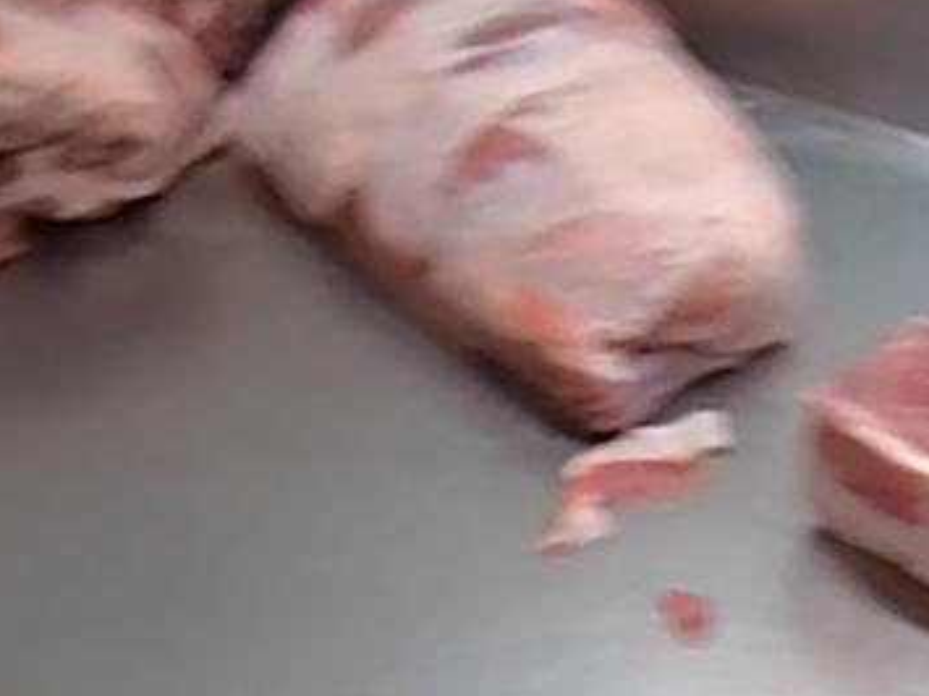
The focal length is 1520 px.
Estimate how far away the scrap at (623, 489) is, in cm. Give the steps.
Opposite edges: (540, 535), (732, 429)
Actual size: about 10.9 cm
Size in pixels = sqrt((732 - 540)^2 + (535 - 429)^2) = 219 px
Distance = focal length * actual size / size in pixels = 1520 * 10.9 / 219 = 75.7 cm
